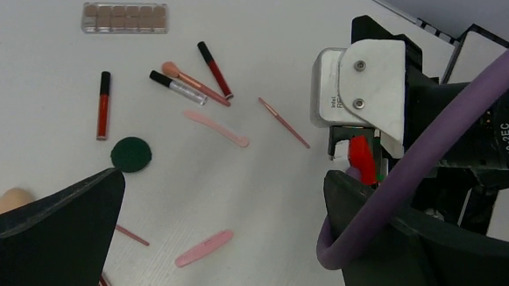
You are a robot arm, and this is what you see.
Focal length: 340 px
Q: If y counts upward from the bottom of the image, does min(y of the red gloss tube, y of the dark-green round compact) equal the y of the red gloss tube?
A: no
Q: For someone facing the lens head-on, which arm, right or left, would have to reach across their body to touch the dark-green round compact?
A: left
